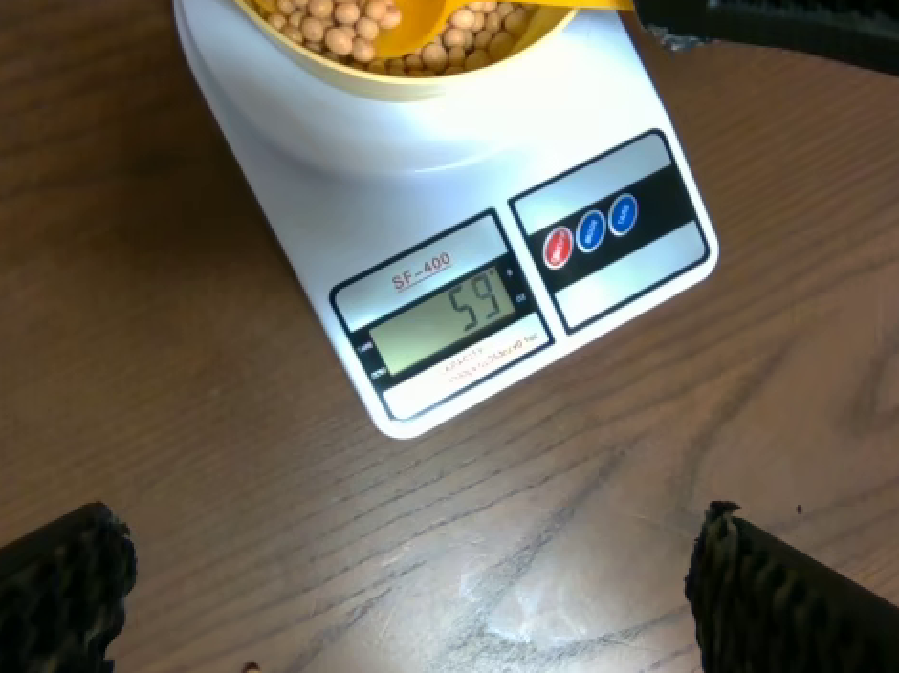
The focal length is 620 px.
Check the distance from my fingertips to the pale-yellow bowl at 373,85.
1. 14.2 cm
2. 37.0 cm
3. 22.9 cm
1
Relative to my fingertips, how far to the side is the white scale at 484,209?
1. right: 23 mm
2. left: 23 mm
1
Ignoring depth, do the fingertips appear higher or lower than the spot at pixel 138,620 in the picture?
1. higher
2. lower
1
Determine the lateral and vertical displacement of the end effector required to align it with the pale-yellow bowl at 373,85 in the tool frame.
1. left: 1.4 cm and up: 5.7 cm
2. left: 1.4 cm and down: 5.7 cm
1
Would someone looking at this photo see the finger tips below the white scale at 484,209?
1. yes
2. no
1
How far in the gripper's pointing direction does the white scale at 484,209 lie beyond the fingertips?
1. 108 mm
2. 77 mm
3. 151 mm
3
